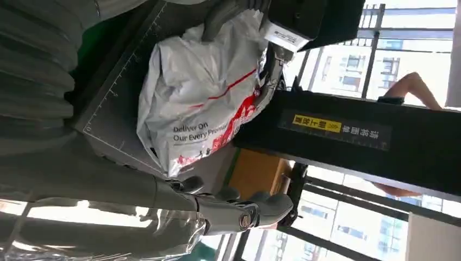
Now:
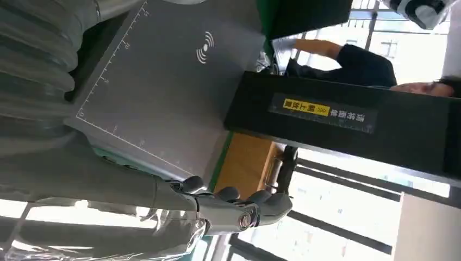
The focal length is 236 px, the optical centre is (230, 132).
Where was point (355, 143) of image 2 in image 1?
[369, 161]
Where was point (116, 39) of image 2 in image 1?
[127, 52]
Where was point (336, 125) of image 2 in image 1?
[348, 142]
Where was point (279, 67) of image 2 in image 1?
[286, 83]
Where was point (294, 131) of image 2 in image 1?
[305, 148]
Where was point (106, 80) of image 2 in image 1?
[115, 94]
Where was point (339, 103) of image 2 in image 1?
[351, 119]
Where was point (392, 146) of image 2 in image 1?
[409, 164]
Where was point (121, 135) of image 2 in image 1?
[128, 151]
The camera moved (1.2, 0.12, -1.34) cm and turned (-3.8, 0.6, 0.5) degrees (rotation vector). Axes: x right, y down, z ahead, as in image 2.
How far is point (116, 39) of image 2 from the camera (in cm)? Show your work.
Match in image 1: (127, 52)
Lens distortion: small
With the camera's turn undone = (127, 52) rotated by (3.8, -0.6, -0.5) degrees = (121, 35)
Shift in x = 121 - 116 = 5 px, too small to triangulate
Estimated depth ~ 26.2 cm
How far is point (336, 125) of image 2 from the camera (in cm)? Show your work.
Match in image 1: (348, 142)
Lens distortion: small
With the camera's turn undone = (348, 142) rotated by (3.8, -0.6, -0.5) degrees = (345, 125)
Shift in x = 345 - 336 = 9 px, too small to triangulate
Estimated depth ~ 45.4 cm
